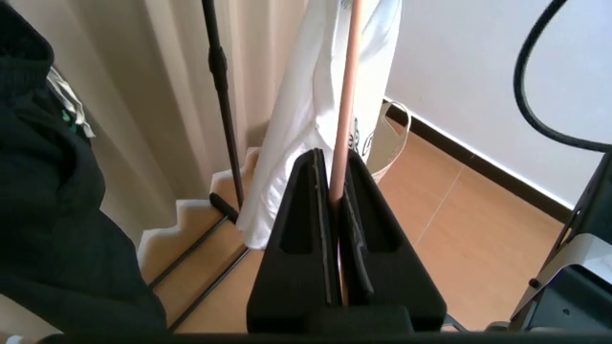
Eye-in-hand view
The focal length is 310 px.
Say which is nearer to the lens: the spot at pixel 241,271 or the spot at pixel 253,139.

The spot at pixel 241,271 is closest.

Check whether the distance from the camera to the spot at pixel 597,270 is below 200 millimetres.

no

Estimate the camera's range to the spot at pixel 22,82. (in mm)

About 297 millimetres.

closer one? the spot at pixel 592,56 / the spot at pixel 59,110

The spot at pixel 59,110, it seems.

Estimate the camera's range to the spot at pixel 574,88. (in mm)

Its depth is about 1033 millimetres.

